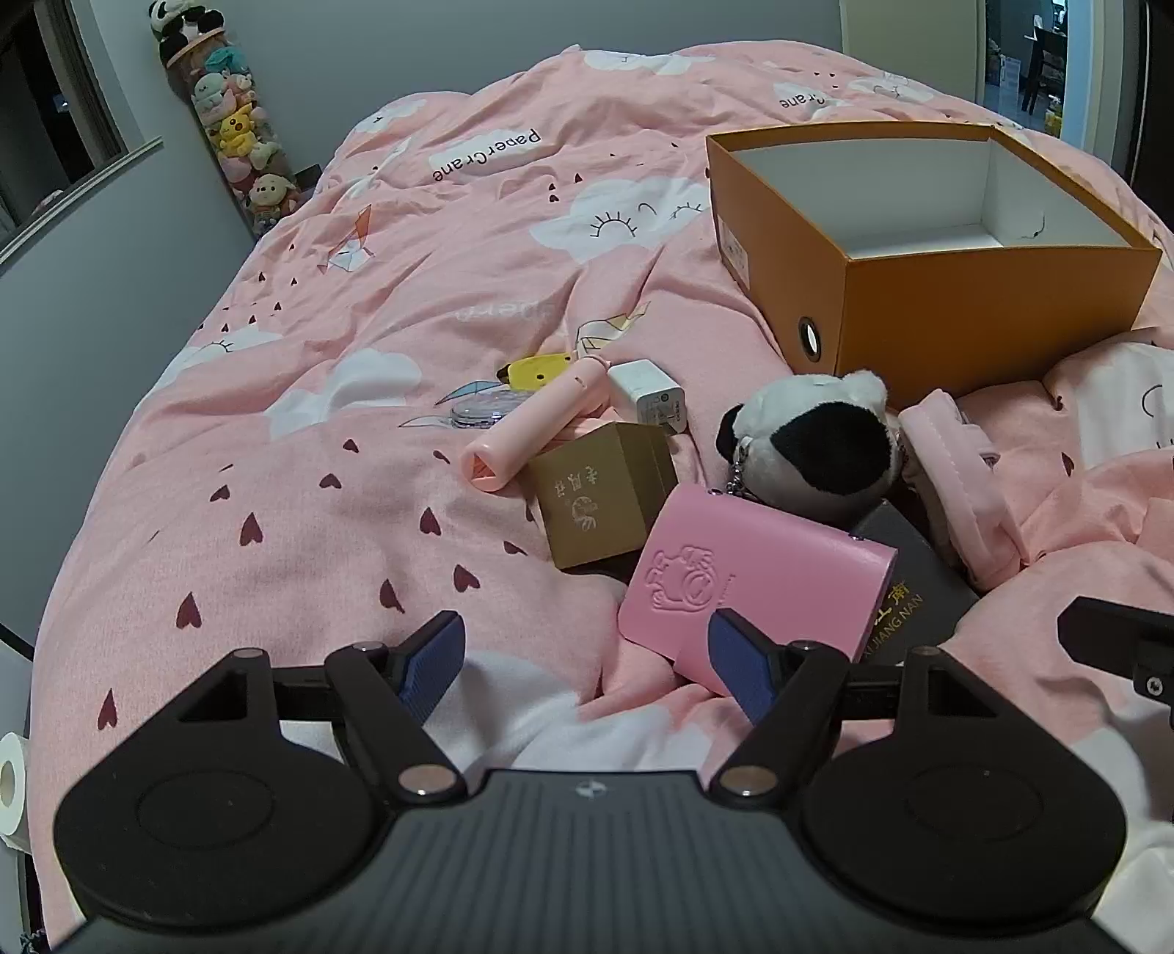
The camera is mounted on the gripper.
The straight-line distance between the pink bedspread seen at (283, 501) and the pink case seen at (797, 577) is 20.9 centimeters.
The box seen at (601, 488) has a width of 7.1 centimeters.
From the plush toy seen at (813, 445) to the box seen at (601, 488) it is 10.1 centimeters.
